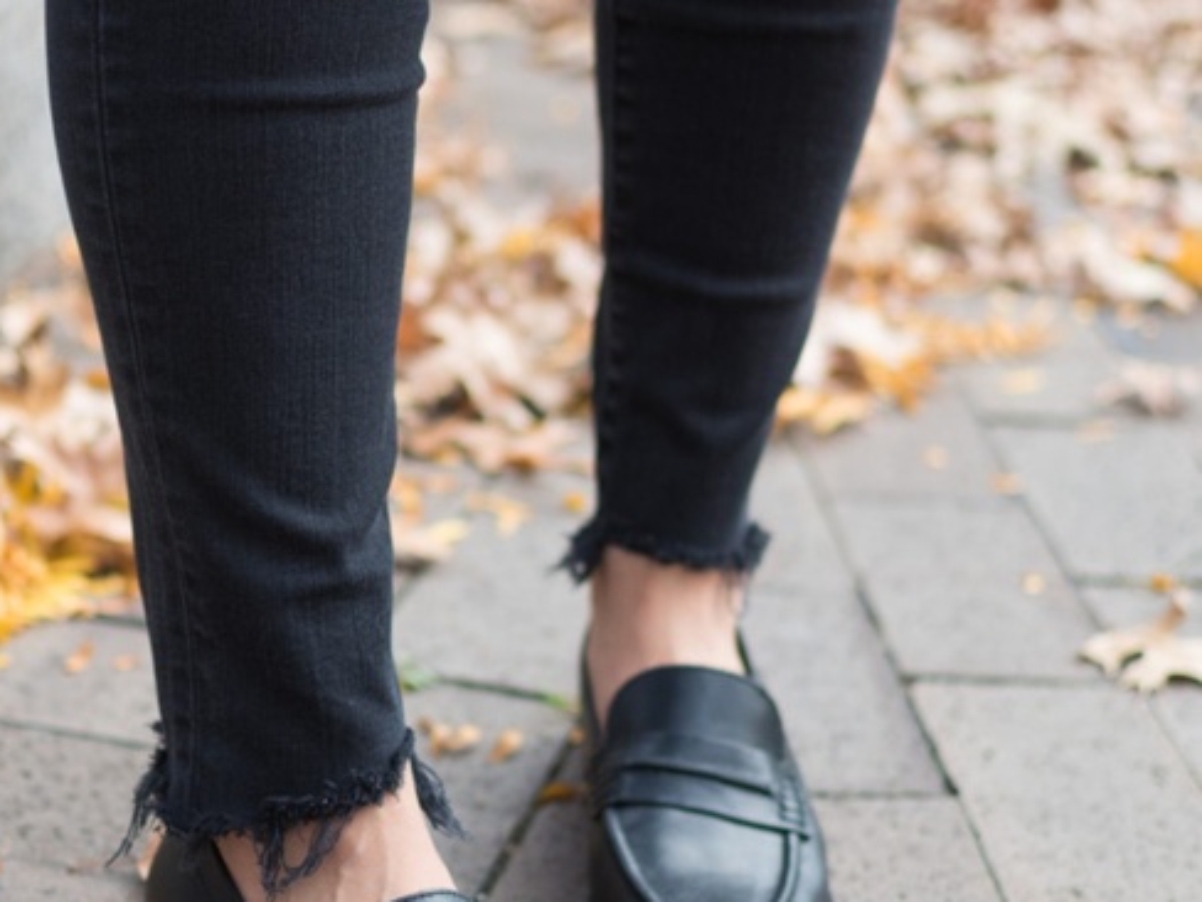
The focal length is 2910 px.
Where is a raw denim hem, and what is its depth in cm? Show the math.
Pixel: (294, 814)
Opposite edges: (126, 831), (447, 799)
Apparent size = √((447 − 126)² + (831 − 799)²) = 323 px
Real size ≈ 11.4 cm
Depth = focal length × real size ÷ apparent size = 2910 × 11.4 ÷ 323 = 102.7 cm
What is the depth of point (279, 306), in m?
0.950
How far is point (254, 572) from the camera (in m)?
0.972
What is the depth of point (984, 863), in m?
1.271
